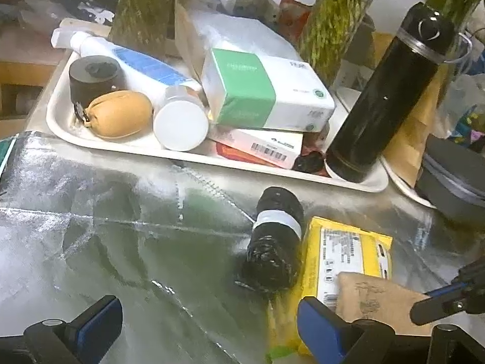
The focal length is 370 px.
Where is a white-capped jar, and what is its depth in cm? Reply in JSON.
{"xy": [181, 124], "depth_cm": 34.8}
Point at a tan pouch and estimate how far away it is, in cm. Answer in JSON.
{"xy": [118, 114], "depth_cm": 34.6}
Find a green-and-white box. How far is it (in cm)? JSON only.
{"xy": [264, 89], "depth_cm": 36.2}
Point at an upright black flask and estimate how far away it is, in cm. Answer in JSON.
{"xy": [389, 94], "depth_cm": 36.9}
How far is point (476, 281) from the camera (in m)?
0.24
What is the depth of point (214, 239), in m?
0.33
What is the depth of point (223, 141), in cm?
41.0
